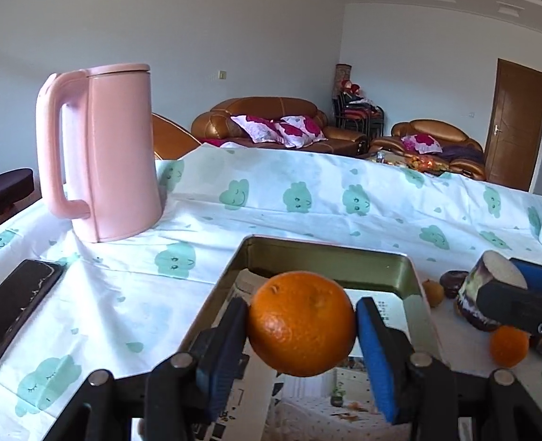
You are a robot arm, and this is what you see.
Q: Of the spot at pixel (453, 71) and the spot at pixel (215, 230), which lies nearer to the camera?
A: spot at pixel (215, 230)
Q: Judge whether the spot at pixel (434, 35) lies more than 6 m away from the camera.
A: No
Q: What's the spatial distance between the spot at pixel (434, 35) and the spot at pixel (524, 136), in m? No need to be exact. Number only.
A: 2.0
Q: So how far away from us is the spot at pixel (524, 136) in this picture, in m? No need to be exact. Number only.
A: 2.9
Q: Which is farther from the spot the photo was taken from, the spot at pixel (279, 111) or the spot at pixel (245, 129)?
A: spot at pixel (279, 111)
Q: Quick one: depth of the spot at pixel (362, 166), in m? No need to be exact. Number only.
A: 0.5
